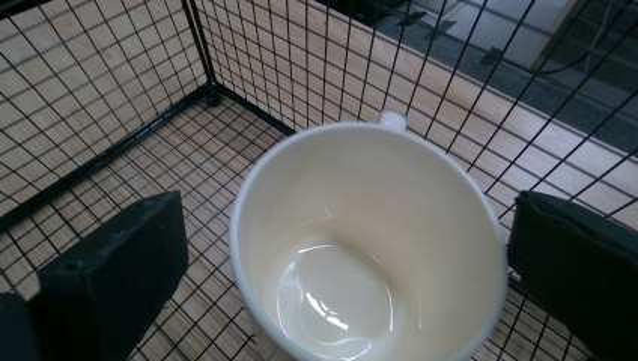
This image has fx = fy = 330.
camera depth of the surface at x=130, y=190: 0.213m
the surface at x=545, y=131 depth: 0.244m
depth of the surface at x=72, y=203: 0.206m
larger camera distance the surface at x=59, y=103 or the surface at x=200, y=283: The surface at x=59, y=103
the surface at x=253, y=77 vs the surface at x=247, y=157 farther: The surface at x=253, y=77
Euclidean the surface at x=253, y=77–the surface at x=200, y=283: 0.170m
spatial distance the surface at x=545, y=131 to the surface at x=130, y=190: 0.299m
